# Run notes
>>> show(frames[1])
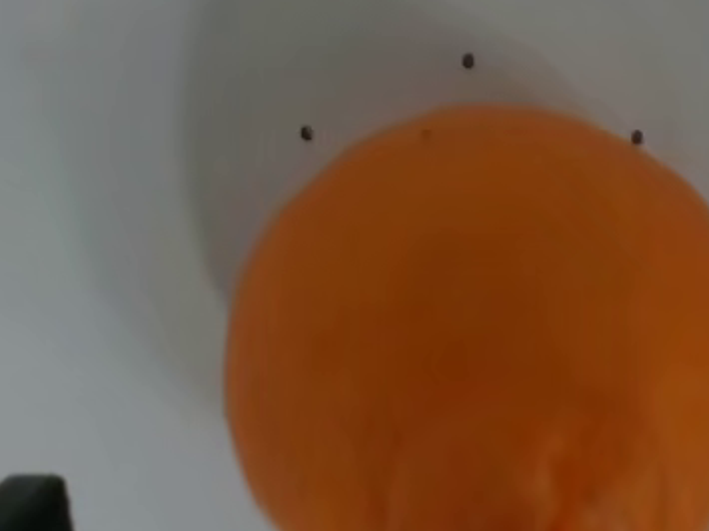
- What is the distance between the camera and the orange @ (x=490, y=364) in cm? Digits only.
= 15.8
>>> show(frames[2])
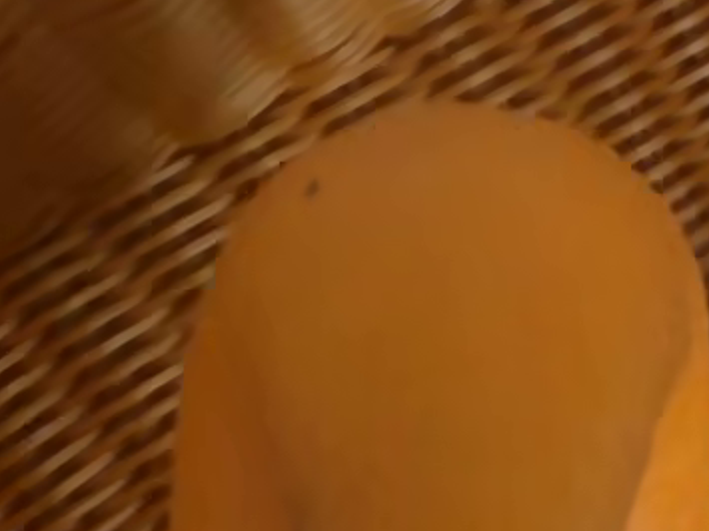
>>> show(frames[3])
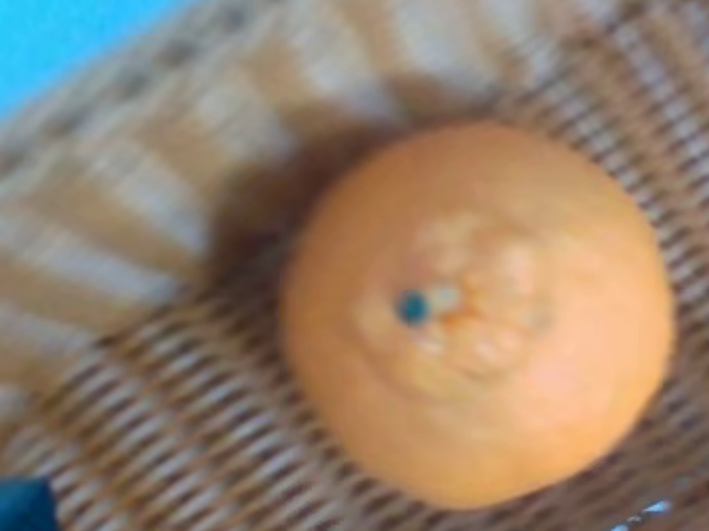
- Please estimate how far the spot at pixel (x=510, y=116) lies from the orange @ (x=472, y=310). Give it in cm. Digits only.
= 8.8
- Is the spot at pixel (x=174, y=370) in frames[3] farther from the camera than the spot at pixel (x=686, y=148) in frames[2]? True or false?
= True
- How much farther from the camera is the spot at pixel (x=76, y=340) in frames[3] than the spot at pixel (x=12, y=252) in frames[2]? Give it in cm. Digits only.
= 5.0
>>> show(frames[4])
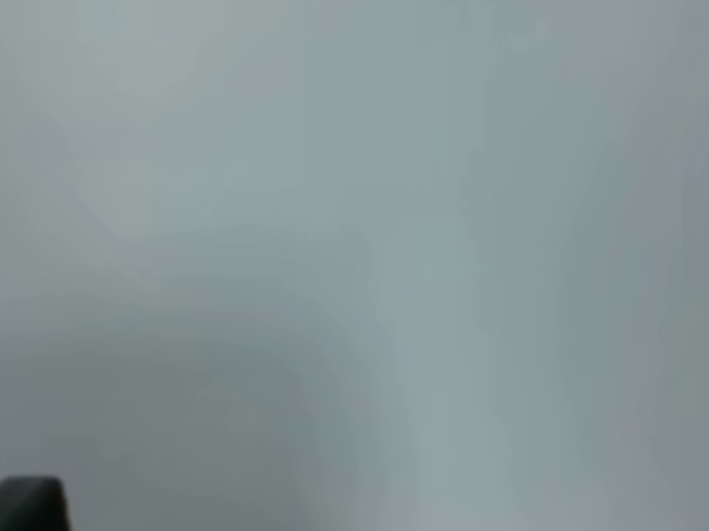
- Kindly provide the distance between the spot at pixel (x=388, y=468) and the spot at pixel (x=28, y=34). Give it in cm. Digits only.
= 16.5
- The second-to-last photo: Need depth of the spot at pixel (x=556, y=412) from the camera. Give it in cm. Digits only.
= 25.3
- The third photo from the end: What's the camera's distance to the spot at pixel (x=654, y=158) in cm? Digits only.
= 27.0
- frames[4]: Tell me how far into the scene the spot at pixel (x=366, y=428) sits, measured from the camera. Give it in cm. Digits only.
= 34.8
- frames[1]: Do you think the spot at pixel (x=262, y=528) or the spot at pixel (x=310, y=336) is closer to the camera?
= spot at pixel (x=310, y=336)
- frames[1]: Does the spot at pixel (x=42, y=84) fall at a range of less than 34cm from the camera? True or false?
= True
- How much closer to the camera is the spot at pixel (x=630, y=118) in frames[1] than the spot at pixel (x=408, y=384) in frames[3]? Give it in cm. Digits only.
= 4.0
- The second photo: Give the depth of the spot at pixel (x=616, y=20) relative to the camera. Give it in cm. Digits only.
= 26.7
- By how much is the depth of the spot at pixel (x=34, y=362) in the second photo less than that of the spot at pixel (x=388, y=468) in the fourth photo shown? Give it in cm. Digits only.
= 8.7
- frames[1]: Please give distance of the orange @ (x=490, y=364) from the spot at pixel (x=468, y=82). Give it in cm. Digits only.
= 7.2
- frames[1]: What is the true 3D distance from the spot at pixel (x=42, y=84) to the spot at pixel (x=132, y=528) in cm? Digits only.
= 8.6
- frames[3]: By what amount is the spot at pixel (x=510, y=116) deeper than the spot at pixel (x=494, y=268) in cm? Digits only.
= 7.1
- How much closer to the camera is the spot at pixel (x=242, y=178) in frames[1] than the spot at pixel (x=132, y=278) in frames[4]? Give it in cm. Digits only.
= 13.6
